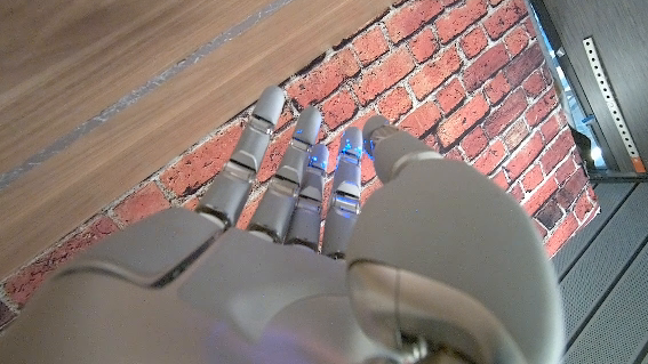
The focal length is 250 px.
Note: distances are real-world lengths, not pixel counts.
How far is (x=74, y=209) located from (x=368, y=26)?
0.639 metres

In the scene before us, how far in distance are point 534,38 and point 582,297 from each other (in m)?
1.013

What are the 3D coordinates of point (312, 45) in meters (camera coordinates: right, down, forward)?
(-0.021, -0.232, 0.469)

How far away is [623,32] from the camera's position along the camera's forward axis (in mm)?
1257

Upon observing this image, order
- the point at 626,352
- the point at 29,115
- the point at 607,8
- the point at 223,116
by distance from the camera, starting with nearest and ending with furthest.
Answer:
the point at 29,115, the point at 223,116, the point at 626,352, the point at 607,8

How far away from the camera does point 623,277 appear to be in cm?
107.6

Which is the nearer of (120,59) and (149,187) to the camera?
(120,59)

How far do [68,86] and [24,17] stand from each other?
0.204 ft

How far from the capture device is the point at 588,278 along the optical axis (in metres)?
1.115

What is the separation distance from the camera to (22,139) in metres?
0.195

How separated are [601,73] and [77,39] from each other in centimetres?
217.0

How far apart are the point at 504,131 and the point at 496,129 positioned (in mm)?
29

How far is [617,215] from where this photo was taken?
4.387 ft

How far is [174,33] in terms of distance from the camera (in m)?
0.208

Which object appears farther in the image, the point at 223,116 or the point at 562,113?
the point at 562,113

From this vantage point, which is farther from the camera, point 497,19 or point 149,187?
point 497,19

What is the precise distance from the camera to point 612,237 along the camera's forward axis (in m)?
1.241

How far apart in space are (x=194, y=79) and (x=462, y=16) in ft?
2.309

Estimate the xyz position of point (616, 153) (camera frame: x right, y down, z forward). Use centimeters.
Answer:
(186.1, -16.7, 161.3)

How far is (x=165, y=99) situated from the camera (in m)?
0.286

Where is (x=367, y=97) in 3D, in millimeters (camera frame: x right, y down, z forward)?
(101, -182, 594)

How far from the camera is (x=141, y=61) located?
210 millimetres

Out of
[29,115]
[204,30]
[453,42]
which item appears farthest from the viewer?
[453,42]
